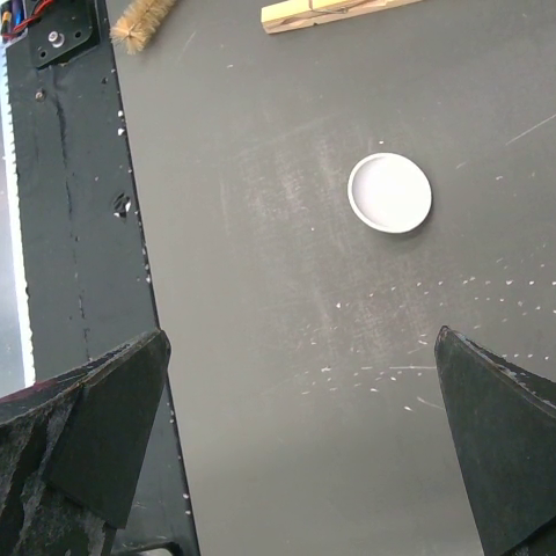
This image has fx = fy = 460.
Measure the width of the small white round dish seen at [388, 188] from the image. Answer in cm. Roughly is fine. Spell it out. Five centimetres.
the depth at the small white round dish seen at [388, 188]? Answer in cm. Roughly is fine. Spell it out. Twenty-eight centimetres.
